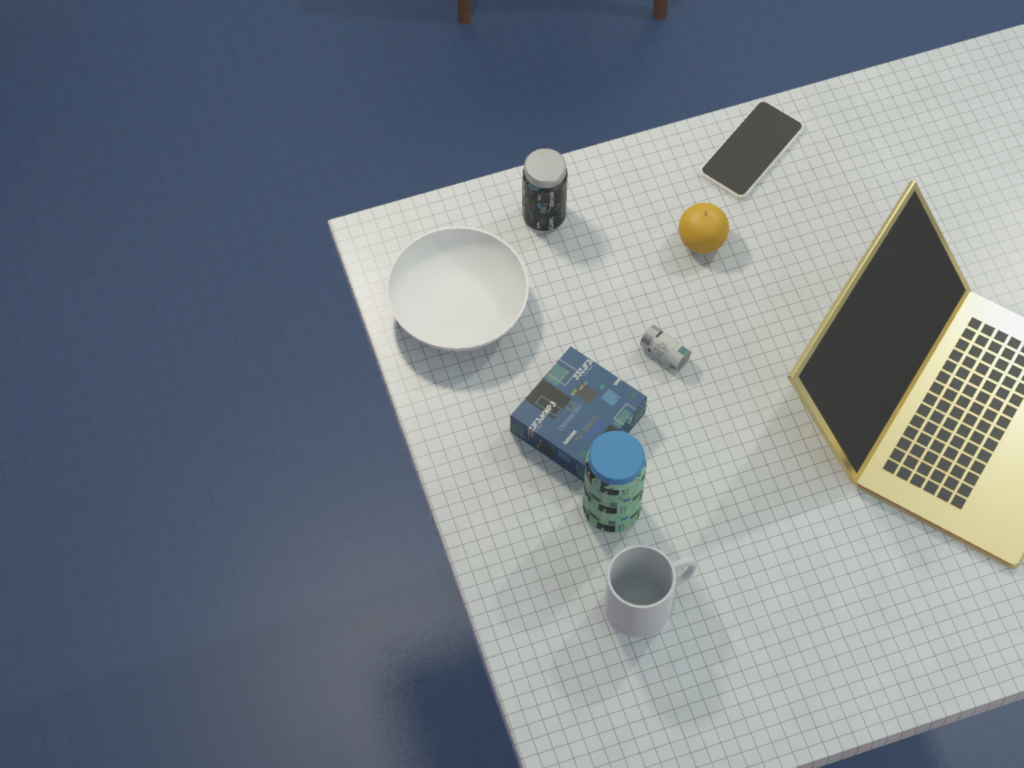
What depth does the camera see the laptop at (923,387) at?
2.8 metres
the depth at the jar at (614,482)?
2.6 metres
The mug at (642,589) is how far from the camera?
2.7 metres
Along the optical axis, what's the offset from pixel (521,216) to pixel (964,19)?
1.3 metres
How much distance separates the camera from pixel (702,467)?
2.7 metres
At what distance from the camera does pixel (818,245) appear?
2.9 metres
